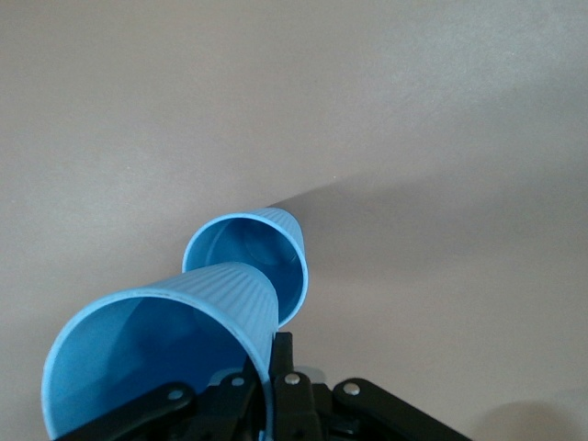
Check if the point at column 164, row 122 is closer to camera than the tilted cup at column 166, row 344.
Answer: Nope
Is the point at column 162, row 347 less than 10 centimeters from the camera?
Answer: Nope
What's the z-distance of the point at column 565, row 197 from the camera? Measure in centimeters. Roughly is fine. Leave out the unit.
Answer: 29
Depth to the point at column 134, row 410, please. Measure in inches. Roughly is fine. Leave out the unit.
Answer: 4
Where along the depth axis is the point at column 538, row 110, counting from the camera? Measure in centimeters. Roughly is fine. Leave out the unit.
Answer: 28
